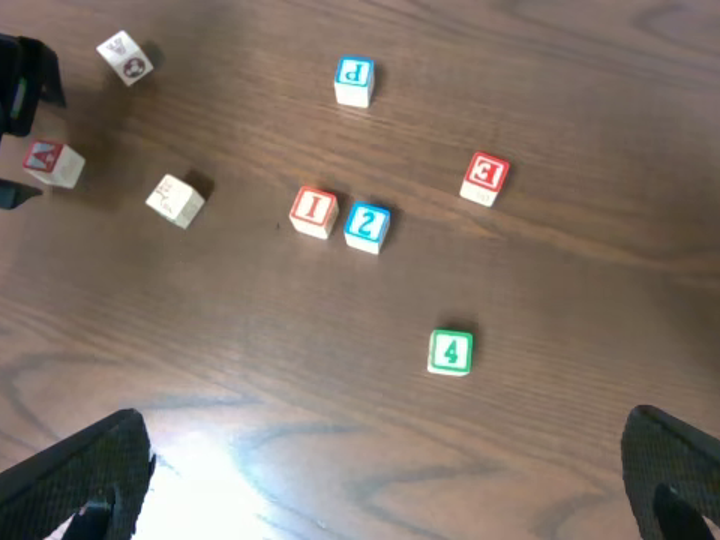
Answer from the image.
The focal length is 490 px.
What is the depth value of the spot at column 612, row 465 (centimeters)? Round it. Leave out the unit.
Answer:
36
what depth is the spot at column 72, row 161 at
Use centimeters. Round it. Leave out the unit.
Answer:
44
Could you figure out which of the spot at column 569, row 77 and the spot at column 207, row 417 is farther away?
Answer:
spot at column 569, row 77
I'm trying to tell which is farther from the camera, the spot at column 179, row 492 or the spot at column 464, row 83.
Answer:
spot at column 464, row 83
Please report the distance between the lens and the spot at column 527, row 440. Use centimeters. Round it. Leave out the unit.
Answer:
37
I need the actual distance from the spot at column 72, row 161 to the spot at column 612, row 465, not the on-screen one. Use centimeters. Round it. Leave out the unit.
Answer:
52
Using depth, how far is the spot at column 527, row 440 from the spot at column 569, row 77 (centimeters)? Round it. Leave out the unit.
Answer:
33
